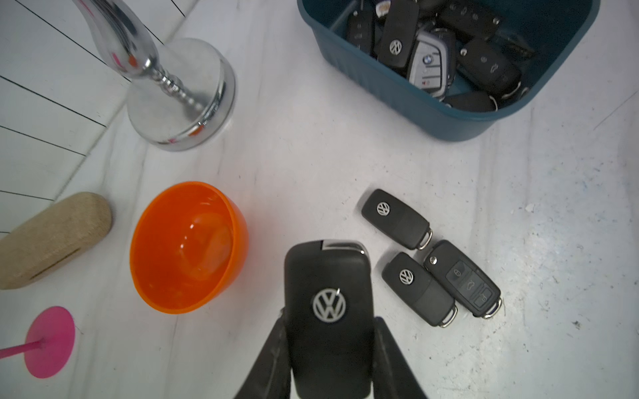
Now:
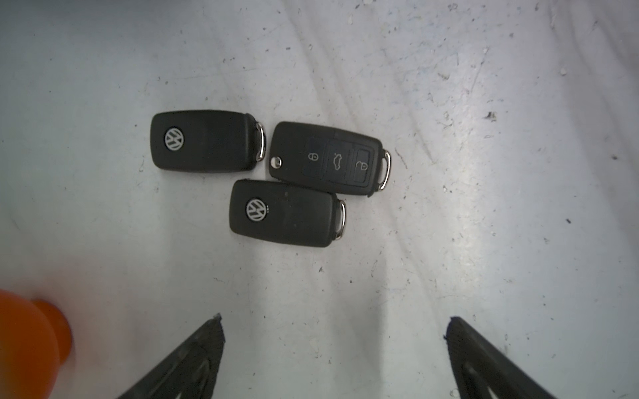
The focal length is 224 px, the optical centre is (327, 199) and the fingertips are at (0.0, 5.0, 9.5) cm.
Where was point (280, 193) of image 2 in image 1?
[426, 277]
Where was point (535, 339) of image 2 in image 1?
out of view
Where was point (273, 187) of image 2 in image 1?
[423, 272]
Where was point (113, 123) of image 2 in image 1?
[344, 170]
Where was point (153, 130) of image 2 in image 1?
[374, 195]
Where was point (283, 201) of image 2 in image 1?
[424, 283]
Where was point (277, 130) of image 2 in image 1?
[443, 243]
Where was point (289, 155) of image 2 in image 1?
[443, 261]
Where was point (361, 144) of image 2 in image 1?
[489, 286]
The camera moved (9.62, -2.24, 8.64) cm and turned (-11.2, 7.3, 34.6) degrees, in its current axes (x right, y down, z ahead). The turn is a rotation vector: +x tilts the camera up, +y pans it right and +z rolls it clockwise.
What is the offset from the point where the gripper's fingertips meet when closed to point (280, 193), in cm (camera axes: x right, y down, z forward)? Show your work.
Match in image 1: (426, 277)
Lens distortion: small
With the camera's turn undone = (426, 277) rotated by (11.2, -7.3, -34.6) degrees = (405, 174)
Shift in x = 405 − 280 = 125 px
Pixels from centre = 405 − 327 = 78 px
Depth = (focal length × move right − pixels from centre × move ahead) / shift = (224 × 9.62 − 78 × 8.64) / 125 = (2154.88 − 673.92) / 125 = 1480.96 / 125 = 11.8 cm
Right of the camera = (x − centre x) × depth / focal length = (280 − 327) × 11.8 / 224 = -2.5 cm
Down from the camera = (y − centre y) × depth / focal length = (193 − 199) × 11.8 / 224 = -0.3 cm
From the fingertips = (right, down, depth) − fingertips = (-2.5, -0.3, 11.8) − (0.0, 5.0, 9.5) = (-2.5, -5.3, 2.3) cm
Would the fingertips close on that exact spot? no
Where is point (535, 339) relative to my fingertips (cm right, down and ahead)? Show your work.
Match in image 1: out of view, so can't triangulate
Depth by eye ≈ 13.3 cm
Right of the camera ≈ 12.3 cm
Down from the camera ≈ 7.8 cm
From the fingertips = (right, down, depth) − fingertips = (12.3, 7.8, 13.3) − (0.0, 5.0, 9.5) = (12.3, 2.8, 3.8) cm
Would the fingertips close on that exact spot? no
